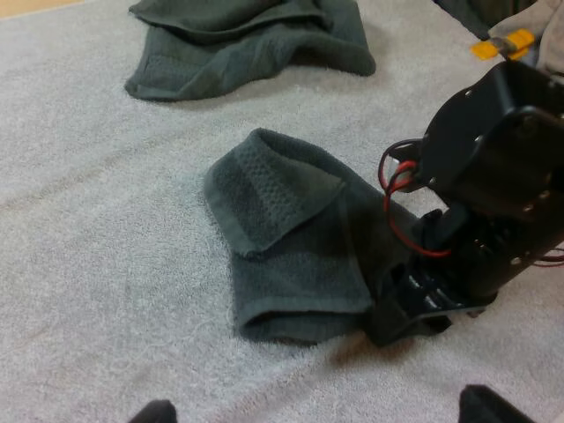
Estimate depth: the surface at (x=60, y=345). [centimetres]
34.4 cm

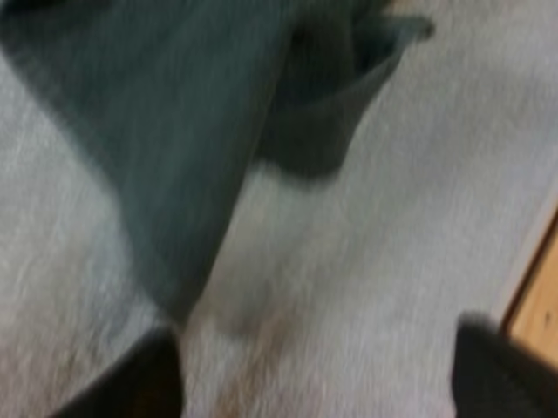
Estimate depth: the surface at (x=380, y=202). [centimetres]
27.2 cm

